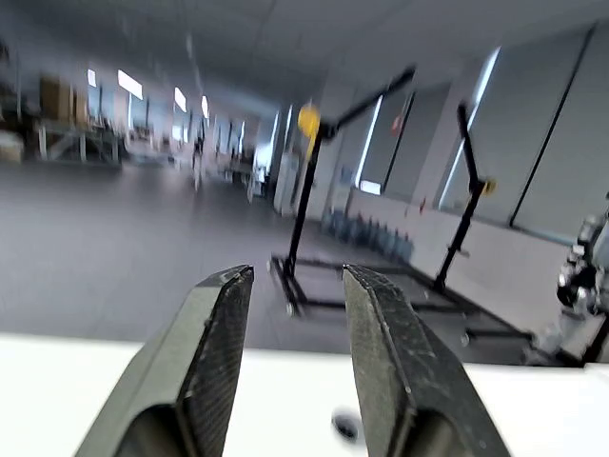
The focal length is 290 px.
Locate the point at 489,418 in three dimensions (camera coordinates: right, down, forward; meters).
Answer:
(0.032, 0.029, 0.050)

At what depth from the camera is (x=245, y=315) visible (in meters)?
0.086

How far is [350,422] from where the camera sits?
1.198ft

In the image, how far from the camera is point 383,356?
0.061 meters

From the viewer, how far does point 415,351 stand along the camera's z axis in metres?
0.058

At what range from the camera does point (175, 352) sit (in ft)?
0.189

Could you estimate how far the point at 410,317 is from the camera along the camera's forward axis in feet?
0.217

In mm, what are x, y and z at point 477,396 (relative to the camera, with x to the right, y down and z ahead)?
(31, 27, 53)

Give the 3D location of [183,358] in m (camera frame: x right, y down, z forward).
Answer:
(-0.024, 0.021, 0.057)

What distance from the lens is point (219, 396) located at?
6.5cm

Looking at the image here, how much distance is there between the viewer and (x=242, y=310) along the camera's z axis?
83 mm

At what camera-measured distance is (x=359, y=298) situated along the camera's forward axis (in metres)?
0.081
